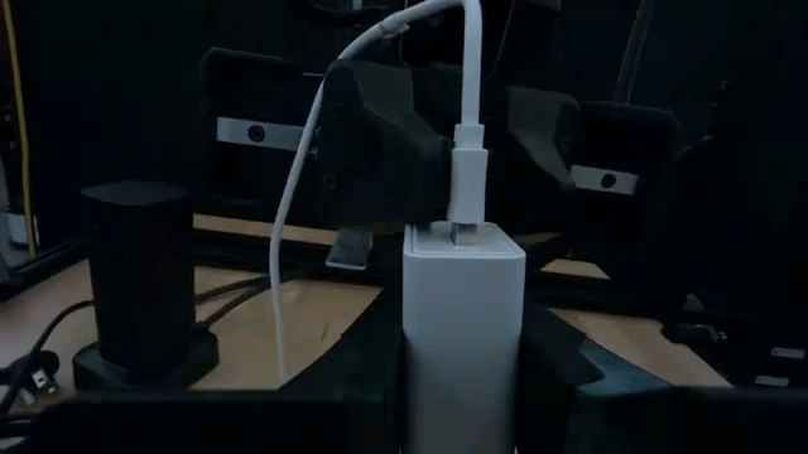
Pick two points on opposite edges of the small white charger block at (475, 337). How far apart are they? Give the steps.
Actual span ≈ 2.2 cm
Edges: (405, 337), (519, 337)
Apparent span = 519 − 405 = 114 px
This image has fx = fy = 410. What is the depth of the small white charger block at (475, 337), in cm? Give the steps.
Distance = focal length × actual span / apparent span = 410 × 2.2 / 114 = 7.9 cm
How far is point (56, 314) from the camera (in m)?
0.396
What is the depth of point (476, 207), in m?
0.083
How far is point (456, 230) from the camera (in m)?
0.085
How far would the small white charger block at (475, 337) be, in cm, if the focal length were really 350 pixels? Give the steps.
Distance = focal length × actual span / apparent span = 350 × 2.2 / 114 = 6.8 cm
